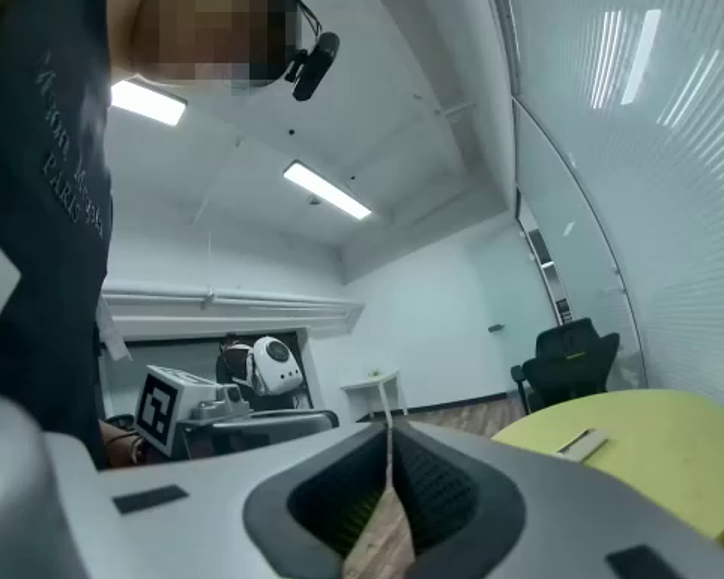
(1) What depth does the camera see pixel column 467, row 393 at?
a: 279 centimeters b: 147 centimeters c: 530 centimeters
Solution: a
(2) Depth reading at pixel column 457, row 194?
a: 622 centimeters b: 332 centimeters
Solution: b
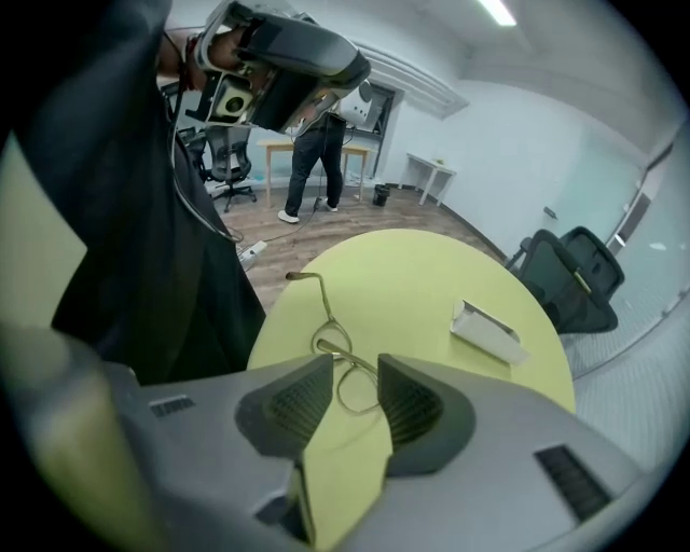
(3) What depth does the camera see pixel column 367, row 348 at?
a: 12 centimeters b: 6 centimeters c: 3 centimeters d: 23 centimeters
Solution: d
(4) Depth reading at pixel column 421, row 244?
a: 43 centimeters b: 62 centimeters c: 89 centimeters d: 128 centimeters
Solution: a
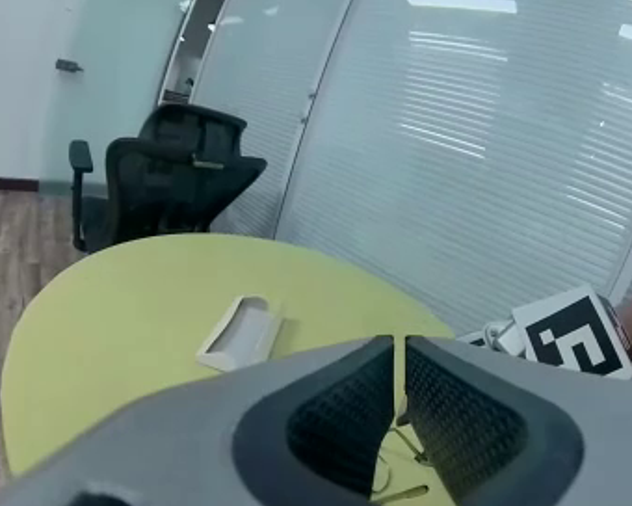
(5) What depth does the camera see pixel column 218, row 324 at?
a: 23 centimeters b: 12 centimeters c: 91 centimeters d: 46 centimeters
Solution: d
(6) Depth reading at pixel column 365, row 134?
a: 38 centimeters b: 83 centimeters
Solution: b
